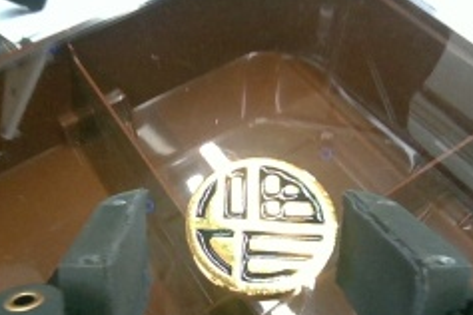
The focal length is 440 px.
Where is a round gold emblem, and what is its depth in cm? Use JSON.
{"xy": [262, 228], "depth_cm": 9.7}
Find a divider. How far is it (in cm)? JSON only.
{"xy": [108, 108], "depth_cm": 17.3}
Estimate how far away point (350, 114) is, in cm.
21.9
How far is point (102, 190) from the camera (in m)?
0.201
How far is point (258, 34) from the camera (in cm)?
23.1
